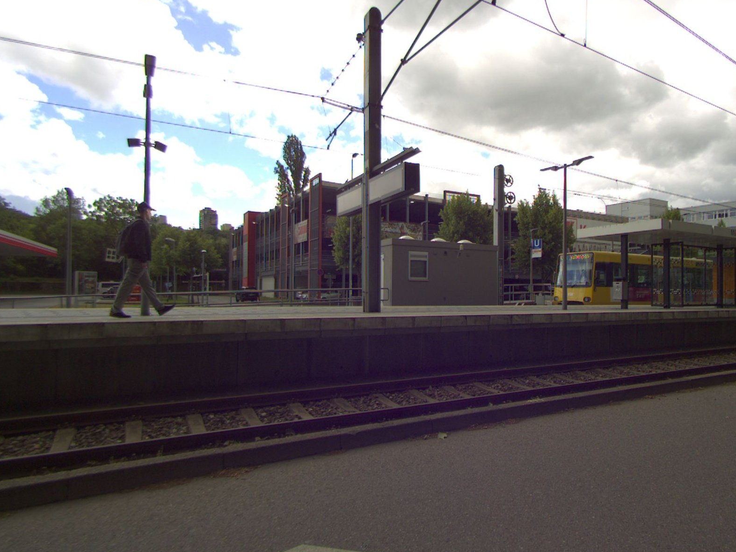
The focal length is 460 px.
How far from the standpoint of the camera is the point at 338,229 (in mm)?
34779

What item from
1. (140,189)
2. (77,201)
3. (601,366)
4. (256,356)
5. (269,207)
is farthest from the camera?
(77,201)

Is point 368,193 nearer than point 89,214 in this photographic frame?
Yes

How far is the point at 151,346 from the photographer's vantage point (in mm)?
7067

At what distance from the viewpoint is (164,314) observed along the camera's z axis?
7.31 metres

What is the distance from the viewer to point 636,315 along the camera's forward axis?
449 inches

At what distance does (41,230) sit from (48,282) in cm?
1301

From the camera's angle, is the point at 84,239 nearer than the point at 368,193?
No

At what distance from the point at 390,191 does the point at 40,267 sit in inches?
3477

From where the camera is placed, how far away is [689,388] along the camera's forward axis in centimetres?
650

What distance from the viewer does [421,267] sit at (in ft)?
60.4

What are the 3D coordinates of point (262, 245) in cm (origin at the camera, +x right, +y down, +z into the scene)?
(-1358, -378, 6099)

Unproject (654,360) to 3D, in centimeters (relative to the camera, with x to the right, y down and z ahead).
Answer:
(654, 186, 1012)

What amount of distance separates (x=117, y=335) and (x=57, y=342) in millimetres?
655

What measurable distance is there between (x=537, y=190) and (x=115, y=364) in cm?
4358

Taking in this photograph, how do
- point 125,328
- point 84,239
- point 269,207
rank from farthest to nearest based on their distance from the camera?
point 84,239 → point 269,207 → point 125,328

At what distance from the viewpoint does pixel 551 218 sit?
139 feet

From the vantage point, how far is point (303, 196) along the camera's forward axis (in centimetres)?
5034

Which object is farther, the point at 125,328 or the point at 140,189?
the point at 140,189

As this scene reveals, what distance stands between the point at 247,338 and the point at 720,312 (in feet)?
45.9

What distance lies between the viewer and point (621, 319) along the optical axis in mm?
11261

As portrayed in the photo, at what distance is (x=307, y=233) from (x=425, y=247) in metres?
28.4

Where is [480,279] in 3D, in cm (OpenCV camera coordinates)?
(485, 16, 1954)
